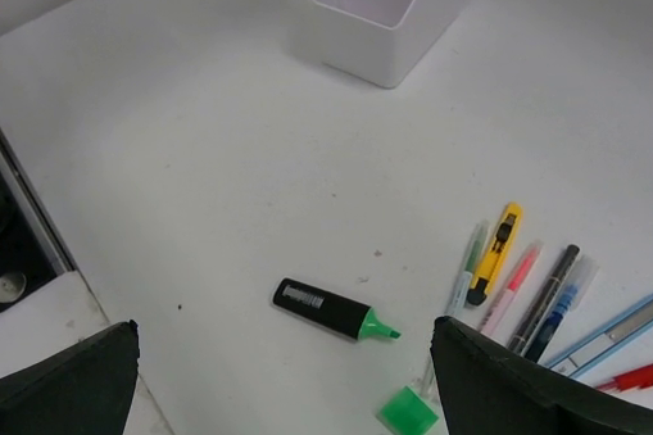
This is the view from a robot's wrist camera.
Is the small green cap near column 407, row 415 leftward or rightward of the gripper? Tell me briefly.
Answer:
Going by the photo, right.
How far past the fingertips, in the pointing direction, is the small green cap near column 407, row 415? Tell me briefly.
Answer:
Close to 5.8 centimeters.
